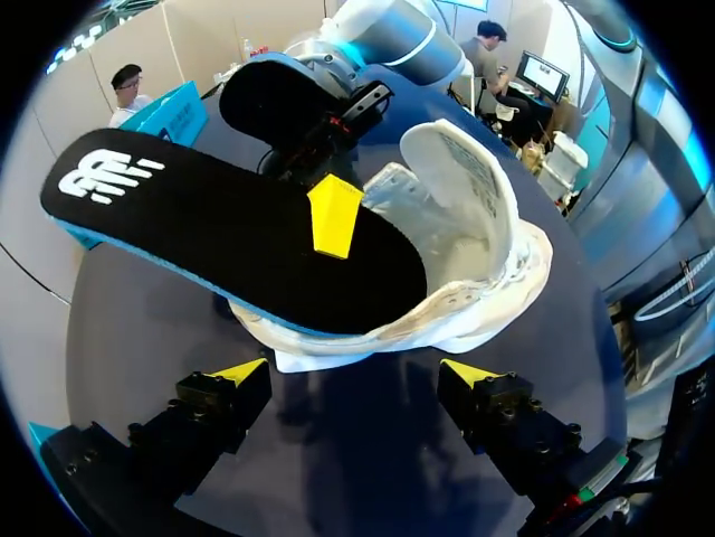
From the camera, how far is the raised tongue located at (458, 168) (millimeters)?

101

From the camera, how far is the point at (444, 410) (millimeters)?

168

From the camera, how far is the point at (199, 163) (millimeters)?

78

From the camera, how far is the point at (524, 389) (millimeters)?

63

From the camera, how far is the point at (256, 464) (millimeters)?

145

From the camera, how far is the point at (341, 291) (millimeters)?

112

